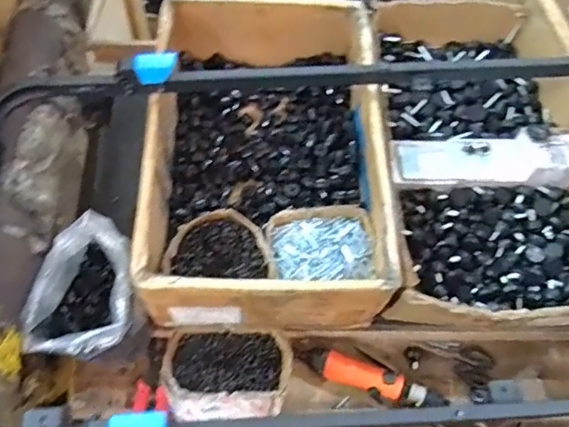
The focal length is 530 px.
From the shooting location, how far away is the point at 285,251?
2.684 feet

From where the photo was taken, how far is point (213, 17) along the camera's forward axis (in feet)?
3.097

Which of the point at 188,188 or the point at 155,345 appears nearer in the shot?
the point at 155,345

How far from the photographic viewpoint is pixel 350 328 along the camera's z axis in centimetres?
83.1

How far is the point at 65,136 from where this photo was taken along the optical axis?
2.625 feet

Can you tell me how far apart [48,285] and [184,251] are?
0.200 metres

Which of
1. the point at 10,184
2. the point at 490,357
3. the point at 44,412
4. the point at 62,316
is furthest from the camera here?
the point at 490,357

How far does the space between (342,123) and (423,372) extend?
43.5 cm

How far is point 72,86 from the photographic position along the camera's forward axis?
0.764m

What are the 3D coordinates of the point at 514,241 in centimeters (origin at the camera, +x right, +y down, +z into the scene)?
(37.2, 4.5, 88.6)

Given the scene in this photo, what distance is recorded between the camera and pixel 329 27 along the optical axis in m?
0.979

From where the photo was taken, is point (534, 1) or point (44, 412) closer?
point (44, 412)

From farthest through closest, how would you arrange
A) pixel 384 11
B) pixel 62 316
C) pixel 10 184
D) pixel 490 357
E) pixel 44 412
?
pixel 384 11 → pixel 490 357 → pixel 62 316 → pixel 10 184 → pixel 44 412

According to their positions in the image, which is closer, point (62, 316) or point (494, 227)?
point (62, 316)

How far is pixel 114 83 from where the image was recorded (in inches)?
29.21

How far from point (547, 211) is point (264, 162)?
1.546 ft

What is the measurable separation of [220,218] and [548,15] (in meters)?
0.666

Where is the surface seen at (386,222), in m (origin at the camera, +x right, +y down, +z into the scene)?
(0.136, 0.012, 0.723)

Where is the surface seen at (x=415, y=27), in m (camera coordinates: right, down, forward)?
(0.246, -0.352, 1.014)

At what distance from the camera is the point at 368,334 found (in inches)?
33.14

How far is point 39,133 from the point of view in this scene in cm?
73.8

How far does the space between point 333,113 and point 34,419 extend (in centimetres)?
66.9

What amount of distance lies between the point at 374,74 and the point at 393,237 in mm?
256
